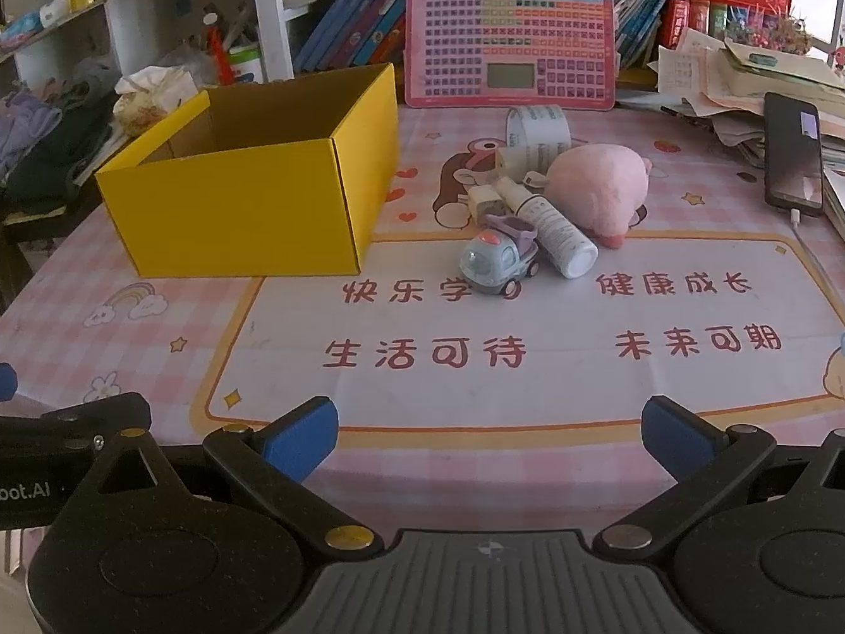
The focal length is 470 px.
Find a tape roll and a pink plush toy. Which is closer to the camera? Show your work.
Tape roll: at (536, 131), depth: about 42.1 cm
Pink plush toy: at (596, 182), depth: about 36.3 cm
Depths: 36.3 < 42.1
Closer to the camera: pink plush toy
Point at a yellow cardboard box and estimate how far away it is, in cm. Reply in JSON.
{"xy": [258, 179], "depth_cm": 30.8}
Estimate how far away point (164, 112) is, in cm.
52.4
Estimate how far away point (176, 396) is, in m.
0.27
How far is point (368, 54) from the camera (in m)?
0.72
